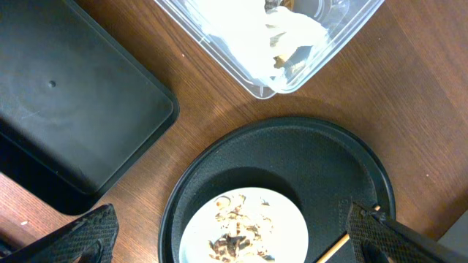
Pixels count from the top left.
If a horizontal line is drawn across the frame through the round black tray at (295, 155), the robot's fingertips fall below it.
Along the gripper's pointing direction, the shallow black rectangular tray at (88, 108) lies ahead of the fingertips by 20cm.
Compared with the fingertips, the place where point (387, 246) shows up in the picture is lower.
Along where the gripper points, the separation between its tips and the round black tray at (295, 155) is 23cm.
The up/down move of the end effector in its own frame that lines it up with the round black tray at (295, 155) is 11cm down.
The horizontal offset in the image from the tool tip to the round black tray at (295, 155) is 9cm to the right.
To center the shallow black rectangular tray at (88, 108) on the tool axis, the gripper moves 18cm to the left and 3cm down.
